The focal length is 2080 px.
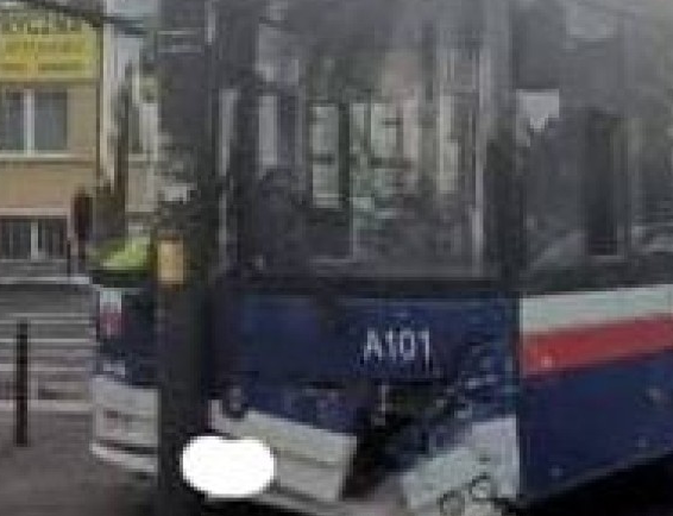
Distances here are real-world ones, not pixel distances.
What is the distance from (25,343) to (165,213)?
444cm

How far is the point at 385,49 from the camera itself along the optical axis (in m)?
8.84

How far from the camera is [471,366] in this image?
8.54 m

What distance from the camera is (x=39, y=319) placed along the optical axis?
86.4 ft

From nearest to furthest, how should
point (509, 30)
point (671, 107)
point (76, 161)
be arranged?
point (509, 30) < point (671, 107) < point (76, 161)

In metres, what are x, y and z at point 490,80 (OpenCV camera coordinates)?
(0.63, -0.73, 8.54)

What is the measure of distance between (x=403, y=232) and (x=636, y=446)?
1964 mm

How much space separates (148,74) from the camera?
33.6ft

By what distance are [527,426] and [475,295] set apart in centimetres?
65

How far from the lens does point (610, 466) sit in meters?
9.65

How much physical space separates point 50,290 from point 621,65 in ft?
80.0

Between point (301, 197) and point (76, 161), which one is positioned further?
point (76, 161)

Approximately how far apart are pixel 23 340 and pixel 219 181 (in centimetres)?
435

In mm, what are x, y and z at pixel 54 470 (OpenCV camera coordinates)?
(-1598, 1201, 11763)

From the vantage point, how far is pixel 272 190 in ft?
30.4

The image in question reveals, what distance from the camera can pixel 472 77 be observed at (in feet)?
28.1

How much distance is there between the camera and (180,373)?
939 cm

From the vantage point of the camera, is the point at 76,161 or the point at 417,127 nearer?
the point at 417,127

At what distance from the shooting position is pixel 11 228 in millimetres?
39471

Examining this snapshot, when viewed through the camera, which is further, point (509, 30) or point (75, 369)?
point (75, 369)

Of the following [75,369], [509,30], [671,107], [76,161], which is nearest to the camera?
[509,30]

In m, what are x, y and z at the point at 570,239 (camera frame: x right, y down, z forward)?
(1.02, -0.08, 9.16)

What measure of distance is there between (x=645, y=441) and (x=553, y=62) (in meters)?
2.12
